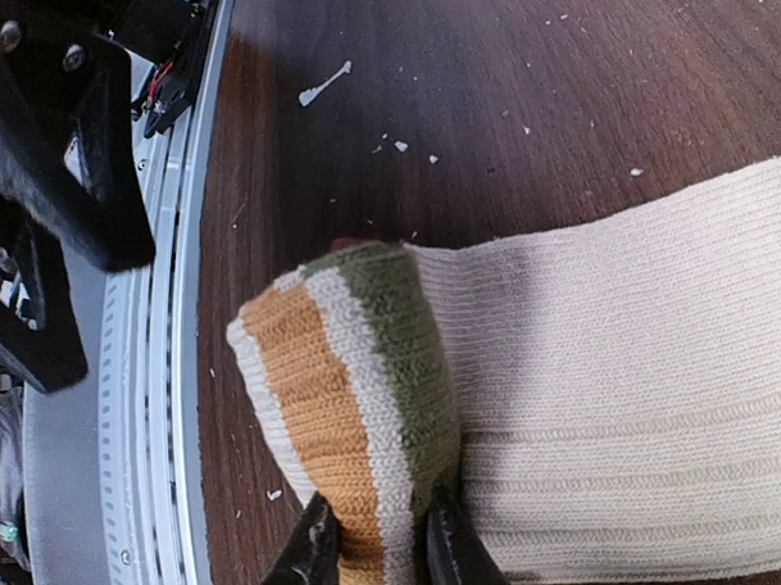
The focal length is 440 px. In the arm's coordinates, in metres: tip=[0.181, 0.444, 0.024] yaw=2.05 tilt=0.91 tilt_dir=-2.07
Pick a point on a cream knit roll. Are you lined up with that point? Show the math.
Cream knit roll: pixel (614, 341)
Spot straight below the gripper: (417, 497)
Gap right in the picture ≈ 0.052 m
Gap up in the picture ≈ 0.036 m
Picture right, in the arm's axes = (cos(yaw), sin(yaw)) = (cos(2.05), sin(2.05)) = (-0.461, 0.887)
Picture up, in the arm's axes = (-sin(yaw), cos(yaw)) = (-0.887, -0.461)
Move = gap right × picture right + gap up × picture up = 0.052 × (-0.461, 0.887) + 0.036 × (-0.887, -0.461) = (-0.056, 0.030) m
Target = tip + move = (0.181, 0.444) + (-0.056, 0.030) = (0.125, 0.474) m
Length of the move = √((-0.056)² + 0.030²) = 0.064 m
Lined up (within 0.02 m)? 0.064 ≥ 0.02, so no
